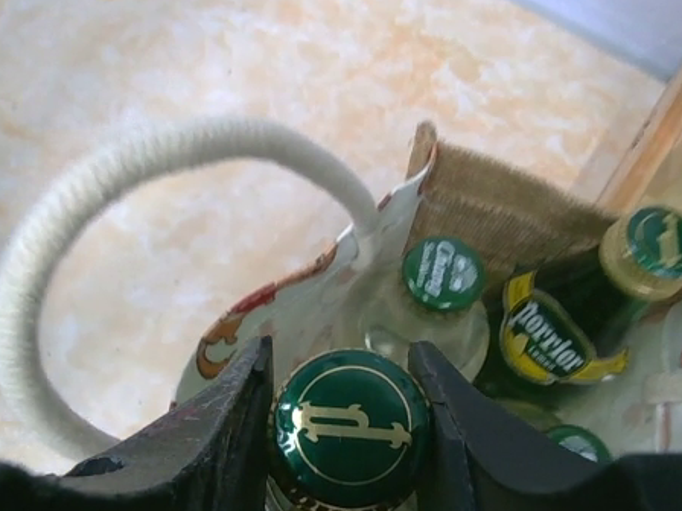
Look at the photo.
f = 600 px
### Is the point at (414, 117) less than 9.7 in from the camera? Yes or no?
no

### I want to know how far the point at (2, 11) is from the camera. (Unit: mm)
433 mm

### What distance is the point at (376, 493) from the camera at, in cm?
10.1 cm

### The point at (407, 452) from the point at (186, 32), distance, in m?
0.406 m

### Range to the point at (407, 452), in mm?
102 mm

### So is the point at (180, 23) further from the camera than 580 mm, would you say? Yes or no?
no

